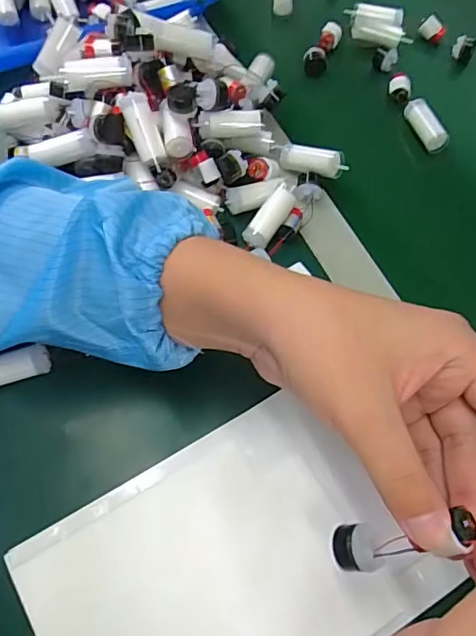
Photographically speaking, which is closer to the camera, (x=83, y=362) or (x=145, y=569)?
(x=145, y=569)

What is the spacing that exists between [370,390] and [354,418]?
0.045 feet

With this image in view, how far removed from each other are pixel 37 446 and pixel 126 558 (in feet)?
0.292

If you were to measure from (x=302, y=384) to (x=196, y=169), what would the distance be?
22.0cm

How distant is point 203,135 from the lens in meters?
0.400

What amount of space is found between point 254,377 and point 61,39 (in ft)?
1.109

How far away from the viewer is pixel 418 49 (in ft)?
1.803

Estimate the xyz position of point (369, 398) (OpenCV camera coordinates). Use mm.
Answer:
(55, 34, 208)

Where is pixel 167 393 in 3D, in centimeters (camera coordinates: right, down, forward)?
(-4.8, 5.1, 33.6)

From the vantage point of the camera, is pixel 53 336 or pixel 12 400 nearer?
pixel 53 336

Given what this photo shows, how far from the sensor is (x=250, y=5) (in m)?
0.529

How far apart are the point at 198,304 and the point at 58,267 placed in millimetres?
73

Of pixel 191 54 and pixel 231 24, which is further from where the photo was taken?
pixel 231 24

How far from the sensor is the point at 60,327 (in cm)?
26.7

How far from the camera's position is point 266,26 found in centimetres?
54.8

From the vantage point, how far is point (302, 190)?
40.7 cm

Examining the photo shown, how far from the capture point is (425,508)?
20.0 cm

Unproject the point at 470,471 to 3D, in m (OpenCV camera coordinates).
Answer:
(0.105, 0.069, 0.224)

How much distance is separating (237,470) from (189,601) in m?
0.078

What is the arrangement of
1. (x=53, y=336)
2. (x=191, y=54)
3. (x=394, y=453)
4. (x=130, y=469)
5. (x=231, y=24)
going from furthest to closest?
(x=231, y=24) → (x=191, y=54) → (x=130, y=469) → (x=53, y=336) → (x=394, y=453)

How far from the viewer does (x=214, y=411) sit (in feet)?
1.087

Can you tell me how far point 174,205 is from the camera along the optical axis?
0.851 feet

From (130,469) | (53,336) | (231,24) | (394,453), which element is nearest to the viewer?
(394,453)
